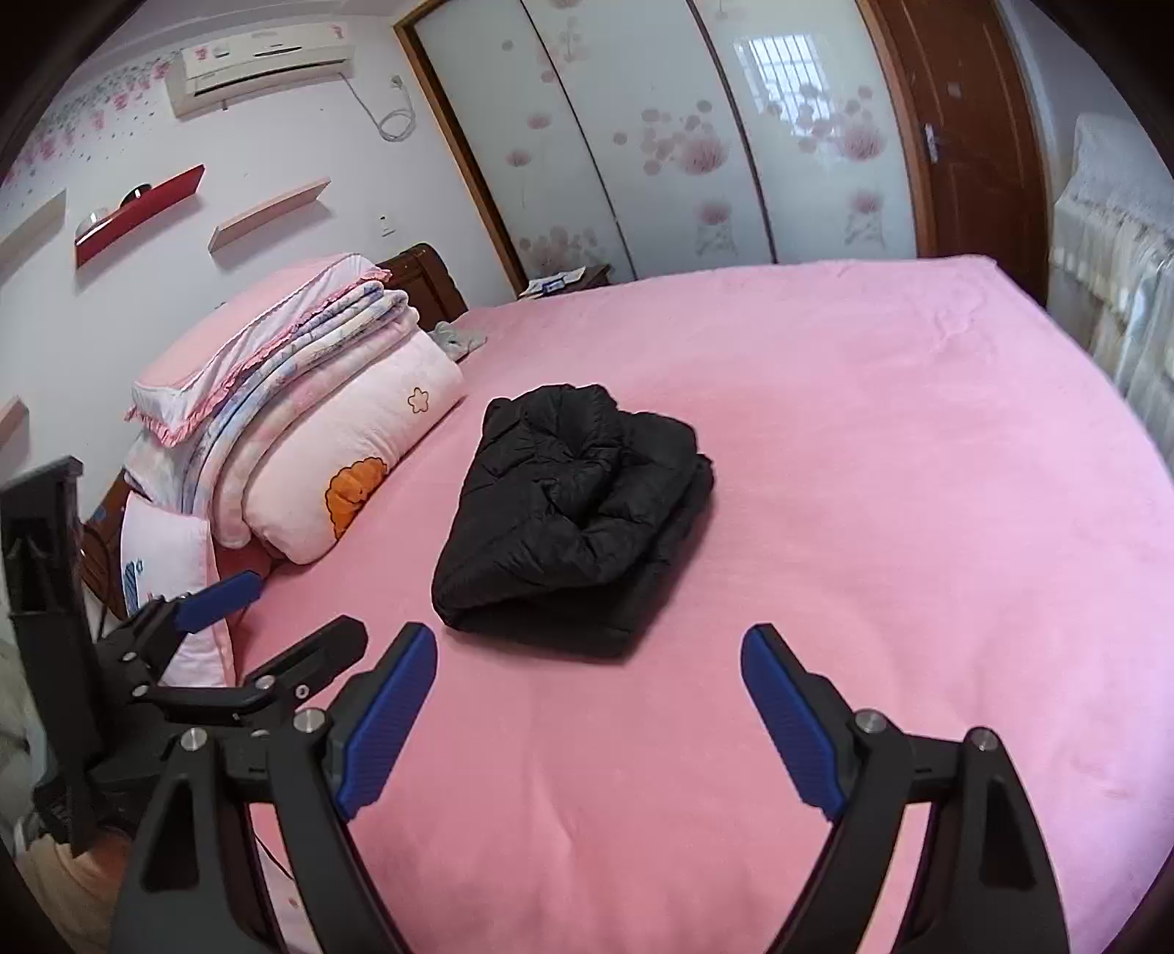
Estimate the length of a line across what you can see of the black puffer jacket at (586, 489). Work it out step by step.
Actual span ≈ 27.2 cm
Edges: (537, 644), (614, 402)
Span in pixels = √((614 − 537)² + (644 − 402)²) = 254 px
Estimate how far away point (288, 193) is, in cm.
102.6
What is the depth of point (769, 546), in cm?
47.7
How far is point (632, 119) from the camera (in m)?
1.452
